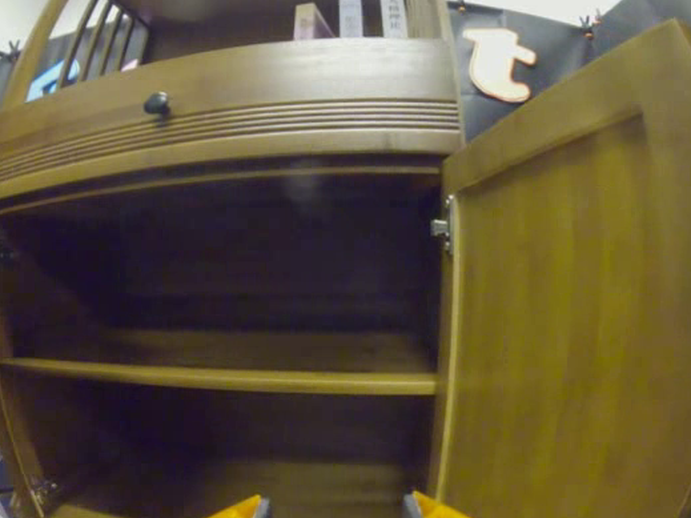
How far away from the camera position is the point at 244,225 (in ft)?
2.267

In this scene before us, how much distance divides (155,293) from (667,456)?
2.430ft

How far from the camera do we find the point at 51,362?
415 millimetres

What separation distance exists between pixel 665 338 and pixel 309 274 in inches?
23.31

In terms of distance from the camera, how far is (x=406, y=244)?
0.675 m

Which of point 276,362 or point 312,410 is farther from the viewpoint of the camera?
point 312,410

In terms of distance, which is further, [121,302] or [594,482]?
[121,302]

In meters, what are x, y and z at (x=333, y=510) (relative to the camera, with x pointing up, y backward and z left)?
(-0.419, -0.530, 0.016)

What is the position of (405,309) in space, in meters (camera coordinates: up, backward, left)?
(-0.090, -0.671, -0.096)

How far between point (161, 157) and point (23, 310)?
32.6 cm

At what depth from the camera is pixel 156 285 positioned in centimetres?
69.3

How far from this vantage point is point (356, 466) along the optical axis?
26.53 inches

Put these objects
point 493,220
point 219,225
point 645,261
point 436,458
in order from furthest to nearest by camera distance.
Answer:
point 219,225
point 436,458
point 493,220
point 645,261

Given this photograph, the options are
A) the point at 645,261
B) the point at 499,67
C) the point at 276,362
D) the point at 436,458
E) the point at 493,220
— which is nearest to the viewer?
the point at 645,261

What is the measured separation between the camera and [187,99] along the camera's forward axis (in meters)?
0.385

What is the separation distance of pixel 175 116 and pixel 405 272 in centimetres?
43.4

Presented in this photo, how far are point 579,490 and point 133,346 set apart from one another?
0.541 meters

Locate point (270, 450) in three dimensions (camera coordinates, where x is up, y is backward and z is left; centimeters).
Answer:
(-39.8, -70.7, 14.0)

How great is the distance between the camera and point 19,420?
419mm

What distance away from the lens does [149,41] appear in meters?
0.796

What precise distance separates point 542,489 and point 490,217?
0.196 metres

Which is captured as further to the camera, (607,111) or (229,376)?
(229,376)

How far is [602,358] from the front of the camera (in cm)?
15.2
